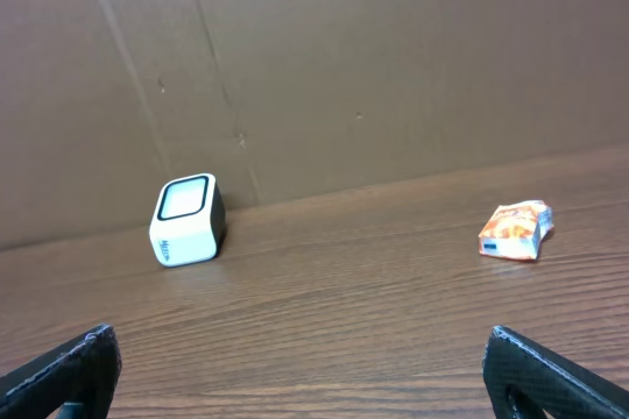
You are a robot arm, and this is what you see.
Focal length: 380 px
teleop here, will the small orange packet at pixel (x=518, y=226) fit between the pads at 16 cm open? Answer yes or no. Yes.
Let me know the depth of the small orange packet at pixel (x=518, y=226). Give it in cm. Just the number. 37.4
